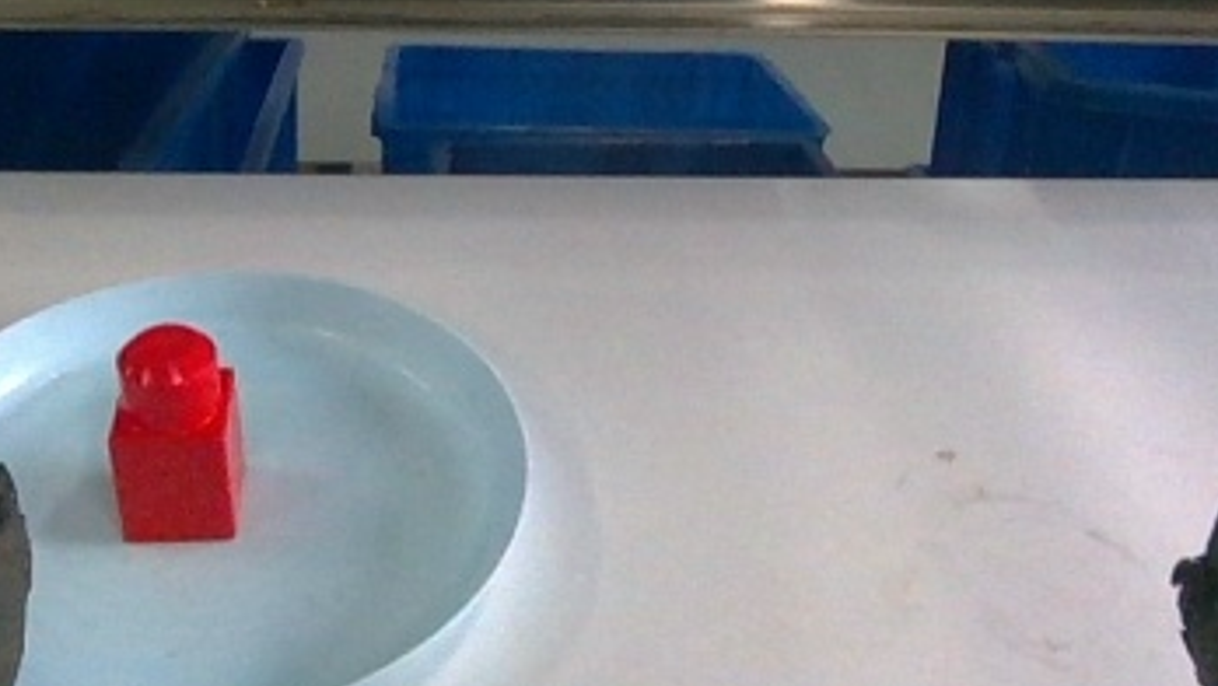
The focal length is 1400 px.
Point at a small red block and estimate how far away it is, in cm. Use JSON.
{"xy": [176, 439], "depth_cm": 36.3}
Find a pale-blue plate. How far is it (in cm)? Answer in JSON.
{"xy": [393, 547], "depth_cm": 38.4}
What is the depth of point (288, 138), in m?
1.016
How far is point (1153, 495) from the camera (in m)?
0.422
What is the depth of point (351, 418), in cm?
43.0
